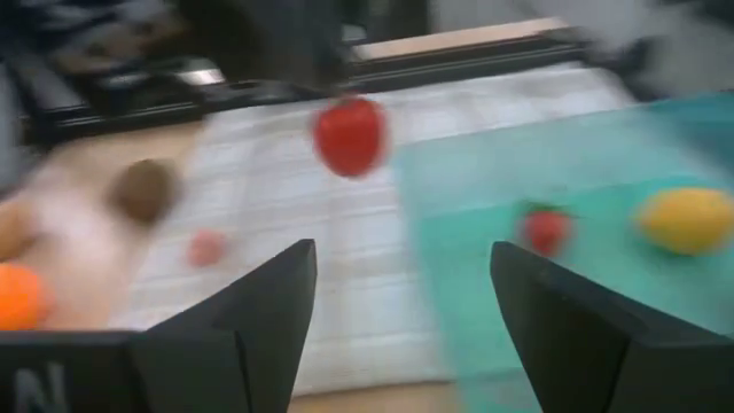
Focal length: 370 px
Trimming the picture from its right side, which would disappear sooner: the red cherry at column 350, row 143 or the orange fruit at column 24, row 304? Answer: the red cherry
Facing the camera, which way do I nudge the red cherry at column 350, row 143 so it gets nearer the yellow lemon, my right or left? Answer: left
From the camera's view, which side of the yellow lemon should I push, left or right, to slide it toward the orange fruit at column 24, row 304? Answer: right
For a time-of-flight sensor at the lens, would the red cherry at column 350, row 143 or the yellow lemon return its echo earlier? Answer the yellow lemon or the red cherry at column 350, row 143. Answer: the red cherry
